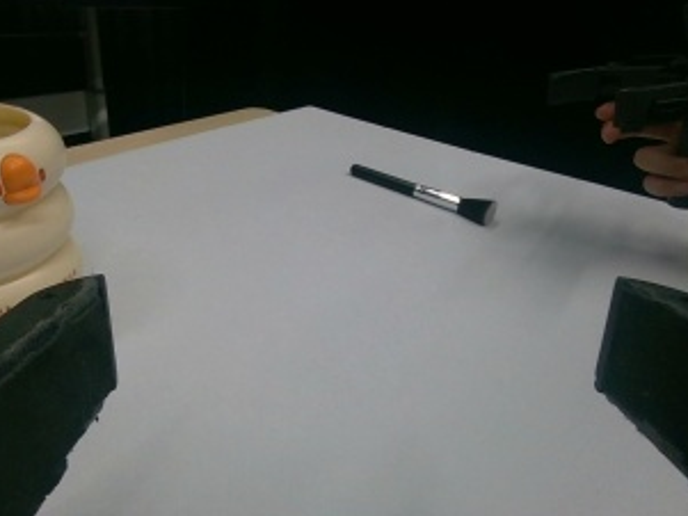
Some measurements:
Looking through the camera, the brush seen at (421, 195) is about 47.5 cm away.
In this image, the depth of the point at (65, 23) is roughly 162.0 cm.
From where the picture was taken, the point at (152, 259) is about 32.4 cm away.
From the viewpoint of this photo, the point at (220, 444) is 21.1 cm away.
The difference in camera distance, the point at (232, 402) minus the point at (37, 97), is -143.2 cm.
